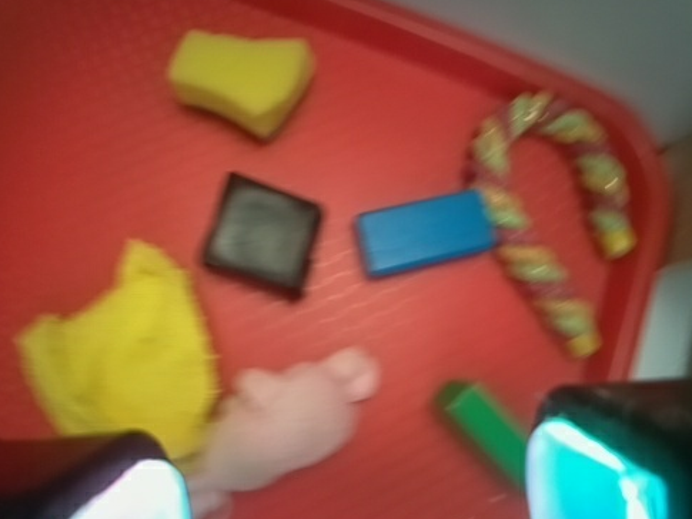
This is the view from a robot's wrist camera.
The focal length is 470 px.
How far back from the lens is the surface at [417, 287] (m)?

0.227 m or so.

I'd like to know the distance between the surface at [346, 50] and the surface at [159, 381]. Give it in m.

About 0.184 m apart.

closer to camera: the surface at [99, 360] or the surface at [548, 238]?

The surface at [99, 360] is in front.

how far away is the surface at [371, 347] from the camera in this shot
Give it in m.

Somewhere near 0.219 m.

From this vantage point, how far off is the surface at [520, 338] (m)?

Estimated at 0.227 m.

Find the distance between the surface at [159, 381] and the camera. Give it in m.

0.187 m from the camera.

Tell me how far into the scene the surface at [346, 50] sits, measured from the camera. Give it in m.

That's 0.247 m.

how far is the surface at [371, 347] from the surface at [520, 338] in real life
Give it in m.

approx 0.074 m

